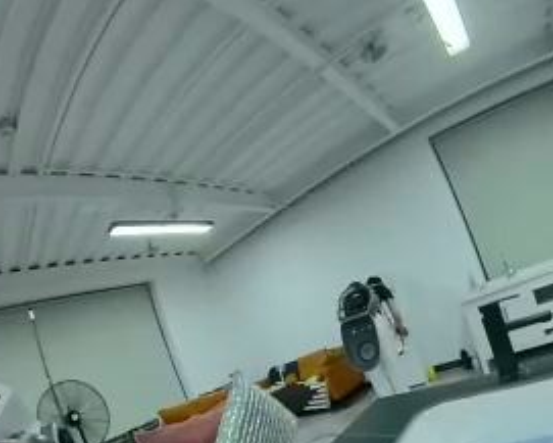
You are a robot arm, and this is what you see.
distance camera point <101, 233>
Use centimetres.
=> Approximately 370.2 centimetres.
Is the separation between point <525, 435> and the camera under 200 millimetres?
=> No
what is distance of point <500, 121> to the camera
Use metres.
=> I'd say 2.786 metres.
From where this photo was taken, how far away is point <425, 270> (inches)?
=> The depth is 120.3 inches.
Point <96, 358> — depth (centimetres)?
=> It's about 375.2 centimetres away.
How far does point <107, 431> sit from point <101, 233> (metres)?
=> About 2.192 metres, straight-line.
